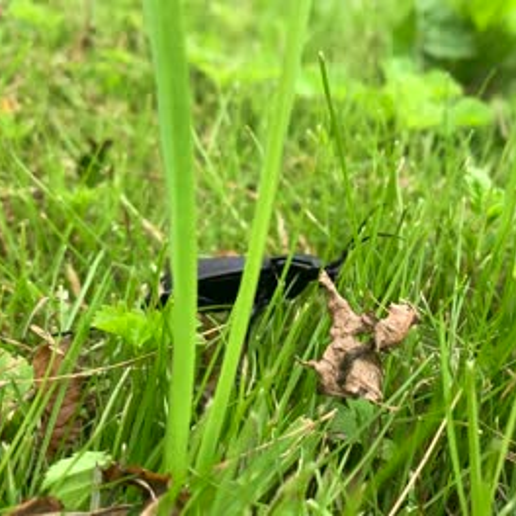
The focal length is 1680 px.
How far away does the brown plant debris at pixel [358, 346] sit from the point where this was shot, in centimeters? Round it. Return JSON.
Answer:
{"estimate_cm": 23}
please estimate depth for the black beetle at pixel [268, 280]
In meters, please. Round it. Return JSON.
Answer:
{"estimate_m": 0.25}
